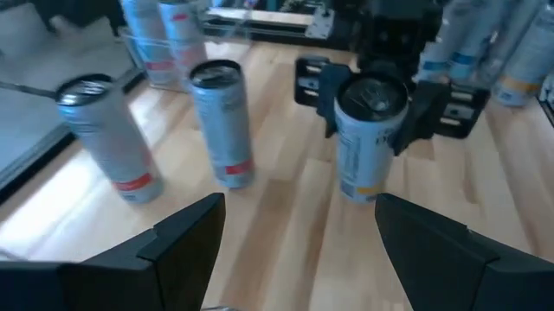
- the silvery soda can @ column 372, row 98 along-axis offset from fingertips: 14.3 cm
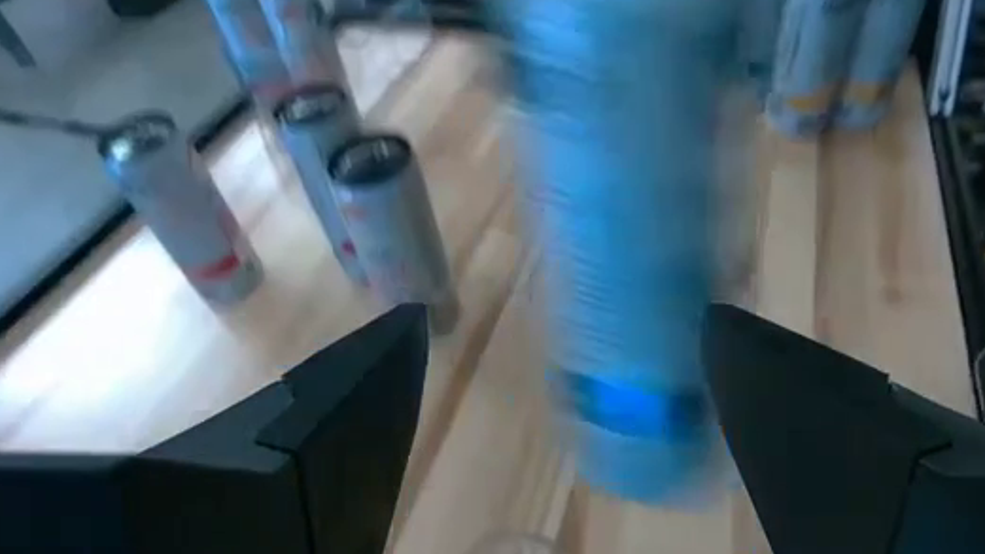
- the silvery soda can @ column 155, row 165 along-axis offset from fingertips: 31.3 cm
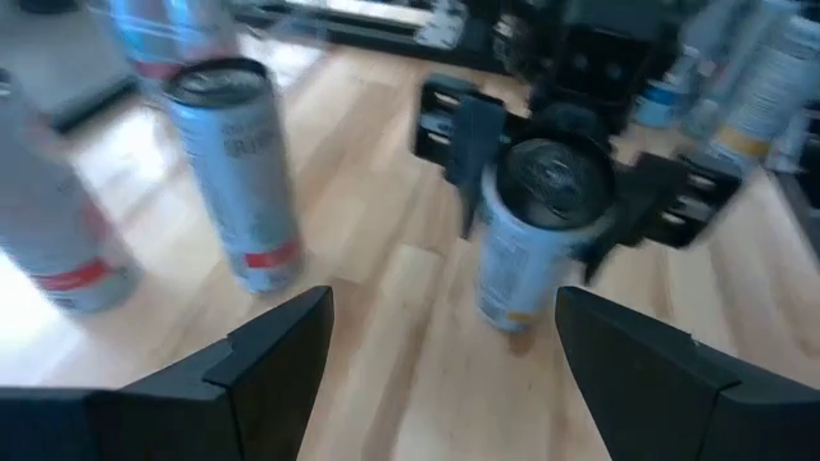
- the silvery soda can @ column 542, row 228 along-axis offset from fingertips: 8.4 cm
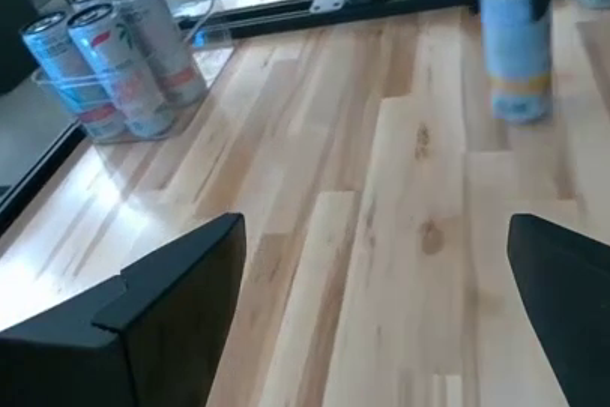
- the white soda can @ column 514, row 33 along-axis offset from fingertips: 30.7 cm
